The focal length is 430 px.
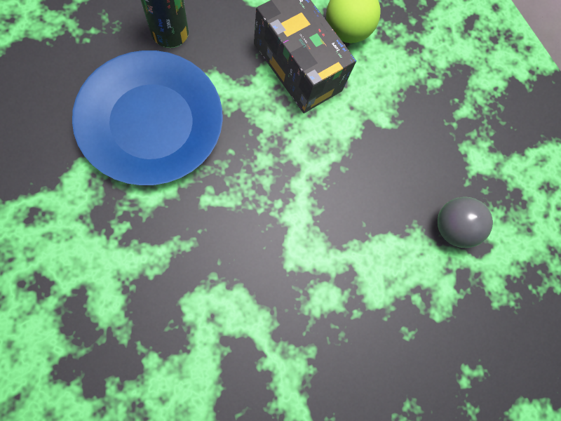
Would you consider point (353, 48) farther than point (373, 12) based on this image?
Yes

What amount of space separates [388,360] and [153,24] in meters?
0.531

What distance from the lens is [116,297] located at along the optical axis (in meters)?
0.527

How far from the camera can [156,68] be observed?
0.590m

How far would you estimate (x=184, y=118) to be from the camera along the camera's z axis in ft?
1.923

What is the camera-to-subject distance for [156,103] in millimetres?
587

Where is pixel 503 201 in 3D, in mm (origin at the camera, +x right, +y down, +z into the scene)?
(318, -13, 611)

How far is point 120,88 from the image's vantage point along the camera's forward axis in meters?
0.583

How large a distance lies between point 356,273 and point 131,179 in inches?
12.36

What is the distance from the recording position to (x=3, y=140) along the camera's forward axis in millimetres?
558

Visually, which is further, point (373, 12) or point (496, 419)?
point (373, 12)

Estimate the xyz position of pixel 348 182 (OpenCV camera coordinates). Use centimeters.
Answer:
(9.5, -3.8, 59.3)

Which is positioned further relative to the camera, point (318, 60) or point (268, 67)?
point (268, 67)

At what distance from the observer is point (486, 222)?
0.531 m

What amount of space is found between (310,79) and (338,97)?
99 mm

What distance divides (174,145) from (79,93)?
5.42 inches

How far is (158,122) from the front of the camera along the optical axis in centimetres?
58.1
